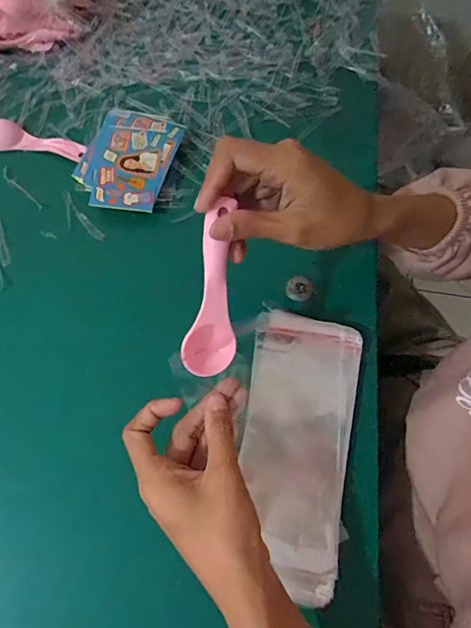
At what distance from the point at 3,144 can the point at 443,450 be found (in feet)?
1.606

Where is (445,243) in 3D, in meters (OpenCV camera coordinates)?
(0.160, -0.055, 0.348)

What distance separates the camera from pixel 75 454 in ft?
1.501

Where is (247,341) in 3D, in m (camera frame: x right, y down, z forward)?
(0.010, 0.022, 0.380)

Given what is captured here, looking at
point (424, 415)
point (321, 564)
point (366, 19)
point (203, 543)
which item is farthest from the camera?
point (366, 19)

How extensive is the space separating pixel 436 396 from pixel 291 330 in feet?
0.387

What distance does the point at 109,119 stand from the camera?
0.439 metres

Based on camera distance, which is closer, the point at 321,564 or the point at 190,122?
the point at 321,564

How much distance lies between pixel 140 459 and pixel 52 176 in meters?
0.300

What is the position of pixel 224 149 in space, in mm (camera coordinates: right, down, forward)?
(-7, -95, 250)

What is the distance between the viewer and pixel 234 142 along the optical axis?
24.8 cm

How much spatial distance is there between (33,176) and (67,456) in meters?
0.282

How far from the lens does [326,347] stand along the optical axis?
37.6 cm

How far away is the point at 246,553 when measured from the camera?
9.81 inches

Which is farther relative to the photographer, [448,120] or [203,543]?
[448,120]

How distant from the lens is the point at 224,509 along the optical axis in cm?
25.7

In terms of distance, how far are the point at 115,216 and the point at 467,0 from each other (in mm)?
1077

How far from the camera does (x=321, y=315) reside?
0.397 metres

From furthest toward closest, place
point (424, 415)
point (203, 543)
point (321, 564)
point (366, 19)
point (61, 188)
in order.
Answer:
point (366, 19)
point (61, 188)
point (424, 415)
point (321, 564)
point (203, 543)

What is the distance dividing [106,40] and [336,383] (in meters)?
0.457

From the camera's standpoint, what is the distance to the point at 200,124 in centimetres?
46.1

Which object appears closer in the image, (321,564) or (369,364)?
(321,564)

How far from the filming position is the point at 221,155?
0.251 m
